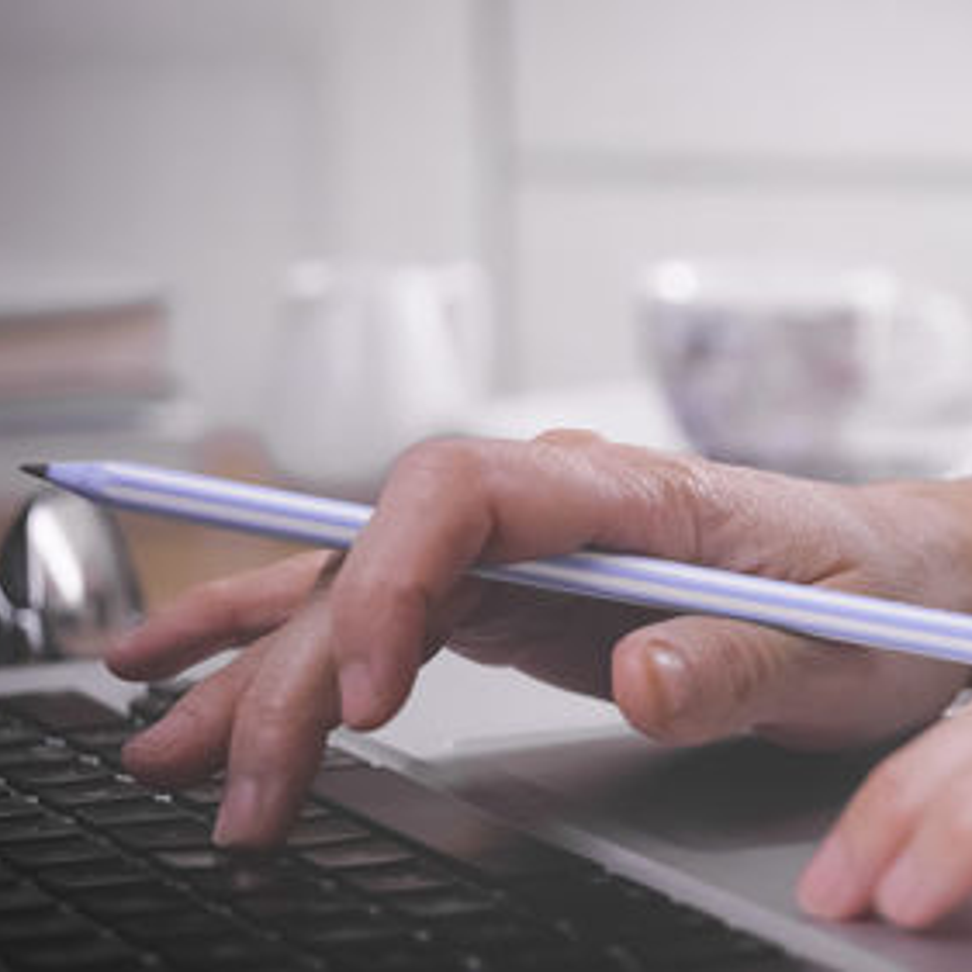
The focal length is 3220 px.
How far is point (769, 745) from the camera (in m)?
0.552
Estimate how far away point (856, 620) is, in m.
0.486
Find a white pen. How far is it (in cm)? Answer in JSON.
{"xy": [582, 569], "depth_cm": 51.0}
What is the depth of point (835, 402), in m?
1.006
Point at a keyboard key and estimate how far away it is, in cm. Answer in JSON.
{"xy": [60, 710], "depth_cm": 57.7}
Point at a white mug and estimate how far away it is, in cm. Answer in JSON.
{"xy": [804, 361], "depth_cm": 99.9}
